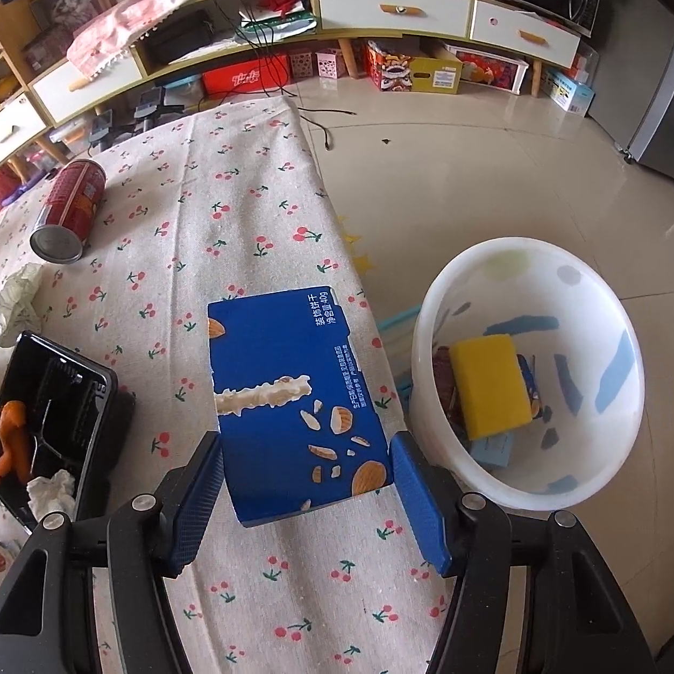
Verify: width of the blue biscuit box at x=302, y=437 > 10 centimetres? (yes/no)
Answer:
no
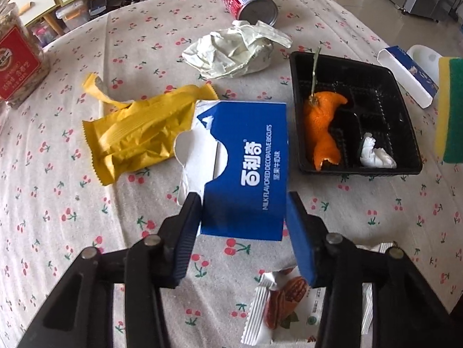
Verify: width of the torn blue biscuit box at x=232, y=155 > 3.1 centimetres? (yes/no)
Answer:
yes
